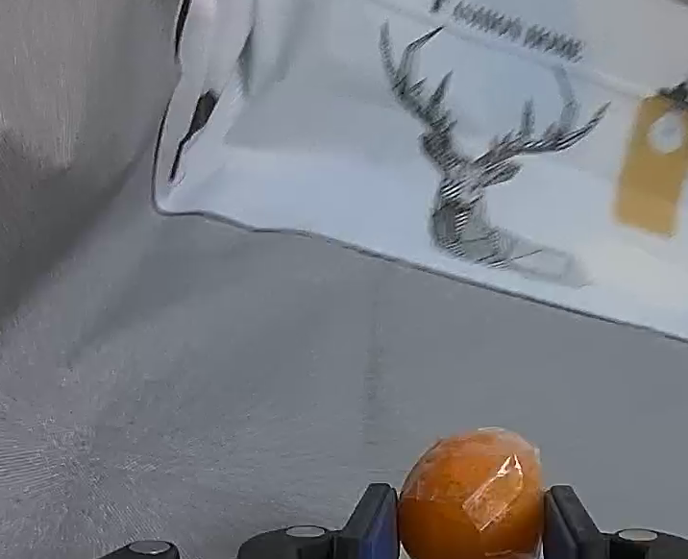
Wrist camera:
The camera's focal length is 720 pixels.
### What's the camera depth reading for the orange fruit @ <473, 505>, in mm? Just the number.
135

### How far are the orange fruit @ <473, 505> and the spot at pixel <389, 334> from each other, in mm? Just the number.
249

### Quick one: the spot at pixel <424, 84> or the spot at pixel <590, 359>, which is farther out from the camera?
spot at pixel <424, 84>

